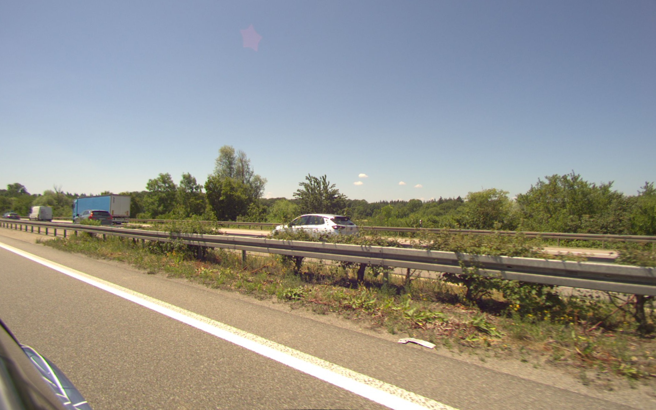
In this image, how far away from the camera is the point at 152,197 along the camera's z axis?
67.4 meters

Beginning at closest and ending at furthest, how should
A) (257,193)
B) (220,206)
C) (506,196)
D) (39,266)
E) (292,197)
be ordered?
(39,266), (506,196), (292,197), (220,206), (257,193)

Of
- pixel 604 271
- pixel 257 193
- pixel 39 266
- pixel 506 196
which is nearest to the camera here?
pixel 604 271

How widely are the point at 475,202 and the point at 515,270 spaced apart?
2447 centimetres

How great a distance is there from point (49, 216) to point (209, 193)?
27703 mm

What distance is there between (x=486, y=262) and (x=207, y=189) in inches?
1811

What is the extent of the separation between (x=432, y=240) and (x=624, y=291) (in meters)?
2.26

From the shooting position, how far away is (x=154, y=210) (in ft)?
209

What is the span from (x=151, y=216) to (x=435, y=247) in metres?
67.8

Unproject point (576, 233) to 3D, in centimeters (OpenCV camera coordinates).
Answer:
(1600, 181, 2151)

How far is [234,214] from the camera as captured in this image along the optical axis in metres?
46.8

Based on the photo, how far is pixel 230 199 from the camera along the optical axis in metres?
47.5

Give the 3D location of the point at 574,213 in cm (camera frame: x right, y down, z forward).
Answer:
(1639, 60, 2222)

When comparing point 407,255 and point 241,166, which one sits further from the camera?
point 241,166

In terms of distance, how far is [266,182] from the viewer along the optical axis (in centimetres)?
5484

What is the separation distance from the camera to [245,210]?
153 feet

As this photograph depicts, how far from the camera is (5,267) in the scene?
9.22 metres

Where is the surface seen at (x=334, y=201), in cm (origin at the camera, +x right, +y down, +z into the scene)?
(159, -28, 4754)

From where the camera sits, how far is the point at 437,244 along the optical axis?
543 centimetres

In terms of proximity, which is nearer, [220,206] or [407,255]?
[407,255]

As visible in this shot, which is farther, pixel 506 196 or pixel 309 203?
pixel 309 203

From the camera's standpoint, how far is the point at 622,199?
2105cm

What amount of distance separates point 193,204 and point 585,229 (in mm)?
46336
